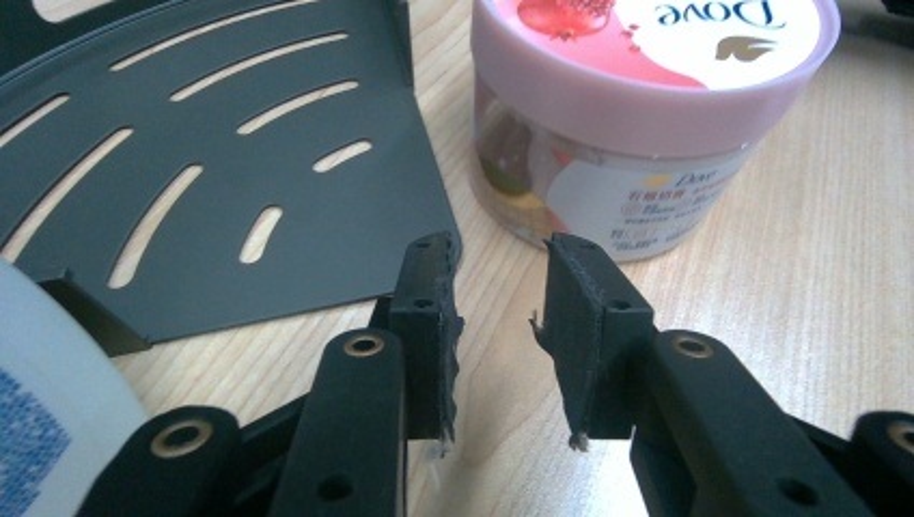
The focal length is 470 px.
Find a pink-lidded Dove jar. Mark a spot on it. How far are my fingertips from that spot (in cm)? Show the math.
Where the fingertips would meet: pixel (496, 290), depth ≈ 11.4 cm
Pink-lidded Dove jar: pixel (636, 91), depth ≈ 10.4 cm
Forward = object depth - fingertip depth = 10.4 - 11.4 = -1.0 cm
Right of the fingertips ≈ 3.0 cm
Down from the fingertips ≈ -4.5 cm
Distance = √(forward² + right² + down²) = √((-1.0)² + 3.0² + (-4.5)²) = 5.5 cm
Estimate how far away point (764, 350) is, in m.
0.144
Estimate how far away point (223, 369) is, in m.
0.136
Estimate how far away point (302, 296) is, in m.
0.149
